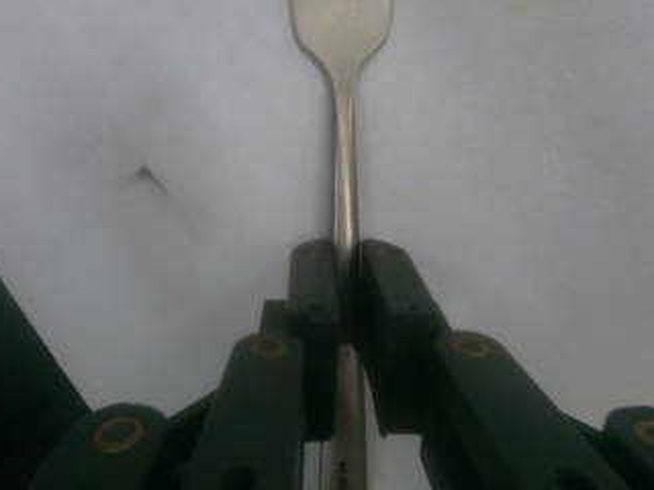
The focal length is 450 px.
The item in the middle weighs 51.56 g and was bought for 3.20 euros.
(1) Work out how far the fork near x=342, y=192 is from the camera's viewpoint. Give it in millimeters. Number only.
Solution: 103
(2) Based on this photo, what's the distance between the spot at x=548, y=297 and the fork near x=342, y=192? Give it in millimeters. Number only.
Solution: 59
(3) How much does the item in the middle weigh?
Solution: The item in the middle weighs 51.56 g.
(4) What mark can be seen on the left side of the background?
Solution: There is a small dark smudge with a thin tail.
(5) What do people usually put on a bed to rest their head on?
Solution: a pillow
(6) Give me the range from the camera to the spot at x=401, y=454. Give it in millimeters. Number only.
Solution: 103
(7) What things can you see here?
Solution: metal utensil, dark gripper, pale surface
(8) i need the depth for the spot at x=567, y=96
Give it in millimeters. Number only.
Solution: 109
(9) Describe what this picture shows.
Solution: A dark gripper with two jaws is closed around the handle of a silver-coloured metal utensil above a pale surface.
